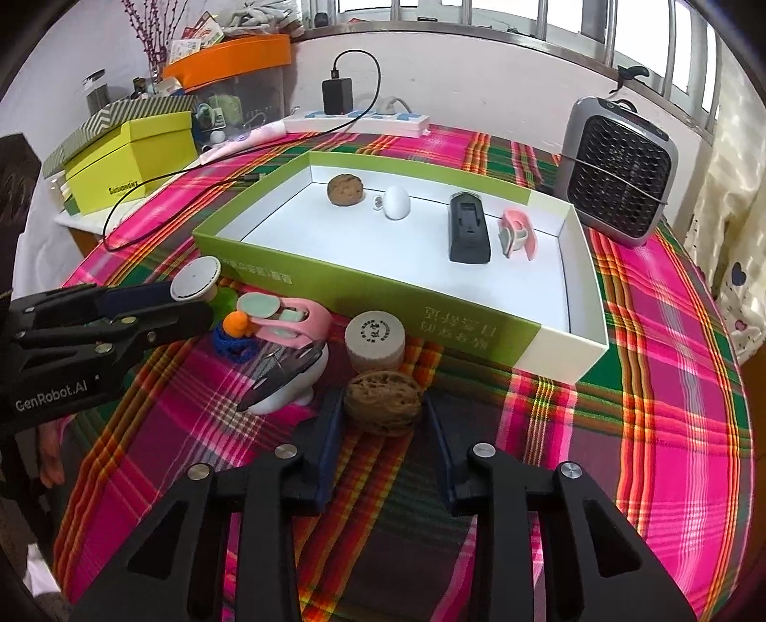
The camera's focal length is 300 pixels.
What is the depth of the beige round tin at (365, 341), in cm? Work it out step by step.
Real size ≈ 2.6 cm
Endpoints: (344, 344), (405, 338)
Size in the image = √((405 − 344)² + (344 − 338)²) = 61 px
Distance = focal length × real size / size in the image = 300 × 2.6 / 61 = 12.8 cm
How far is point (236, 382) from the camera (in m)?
0.132
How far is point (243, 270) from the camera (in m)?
0.162
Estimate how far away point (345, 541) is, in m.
0.088
